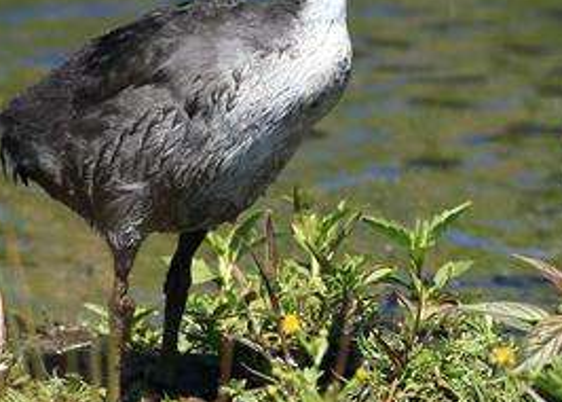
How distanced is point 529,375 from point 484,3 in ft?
51.6

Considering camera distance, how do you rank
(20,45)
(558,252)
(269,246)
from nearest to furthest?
(269,246) → (558,252) → (20,45)

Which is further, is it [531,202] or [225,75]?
[531,202]

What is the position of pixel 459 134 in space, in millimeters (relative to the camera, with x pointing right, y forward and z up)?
(838, 23909, 312)

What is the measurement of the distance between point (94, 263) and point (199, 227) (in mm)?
5751

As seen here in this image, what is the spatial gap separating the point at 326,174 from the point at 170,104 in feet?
26.0

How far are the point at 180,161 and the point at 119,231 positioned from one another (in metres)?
0.53

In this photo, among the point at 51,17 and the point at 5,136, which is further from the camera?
the point at 51,17

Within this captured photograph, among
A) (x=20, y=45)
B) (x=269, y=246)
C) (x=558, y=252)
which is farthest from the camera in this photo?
(x=20, y=45)

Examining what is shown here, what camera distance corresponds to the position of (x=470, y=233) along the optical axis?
21275mm

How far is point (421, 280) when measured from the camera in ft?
46.5

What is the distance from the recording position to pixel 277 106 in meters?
14.7

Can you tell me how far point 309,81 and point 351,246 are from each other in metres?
6.01

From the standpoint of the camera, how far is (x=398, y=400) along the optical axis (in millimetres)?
13787

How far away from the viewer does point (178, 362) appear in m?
15.3

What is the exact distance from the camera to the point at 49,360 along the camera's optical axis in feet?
52.6

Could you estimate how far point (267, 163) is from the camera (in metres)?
14.9

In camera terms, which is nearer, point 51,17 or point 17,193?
point 17,193

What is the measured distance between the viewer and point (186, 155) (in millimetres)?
14858

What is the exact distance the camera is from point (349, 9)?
27.6 metres

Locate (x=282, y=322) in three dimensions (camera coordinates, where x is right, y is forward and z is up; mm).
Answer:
(3, 13125, -313)

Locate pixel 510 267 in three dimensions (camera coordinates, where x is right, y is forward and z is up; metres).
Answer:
(0.91, 20.31, -0.27)

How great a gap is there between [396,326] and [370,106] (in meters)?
9.27
